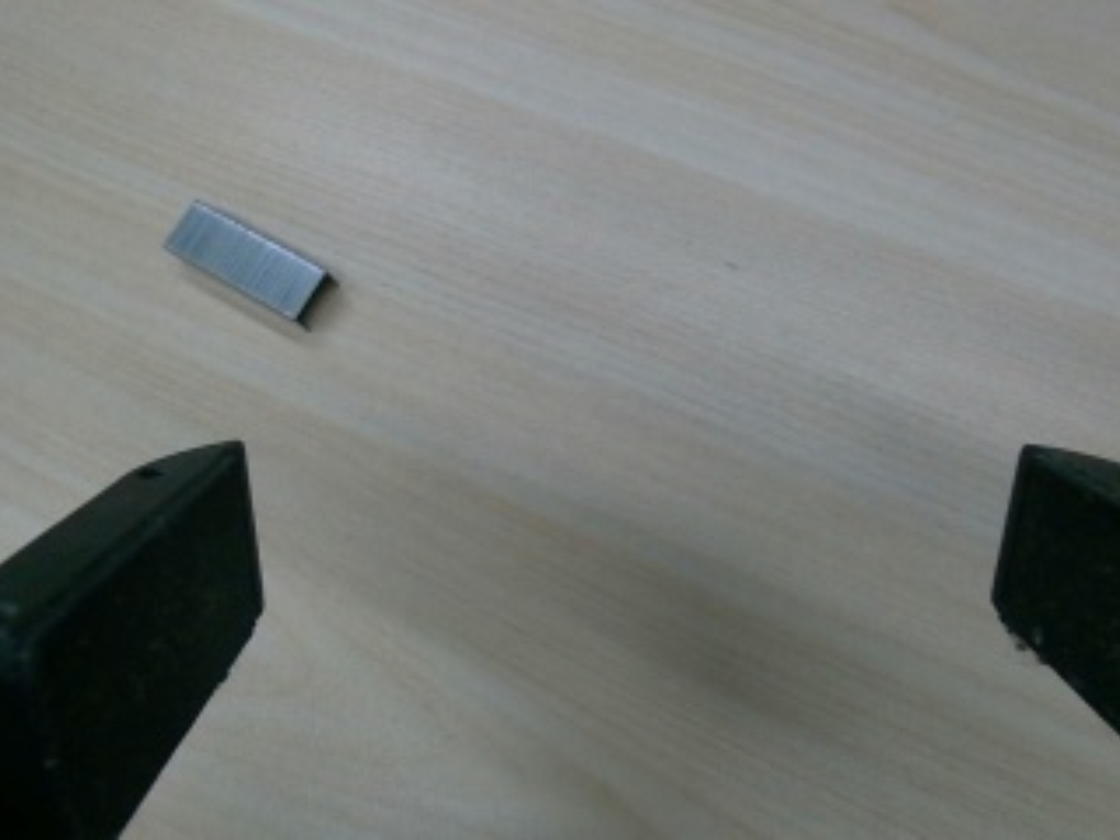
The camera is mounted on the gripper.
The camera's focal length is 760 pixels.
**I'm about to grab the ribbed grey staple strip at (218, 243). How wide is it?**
It's about 0.012 m across.

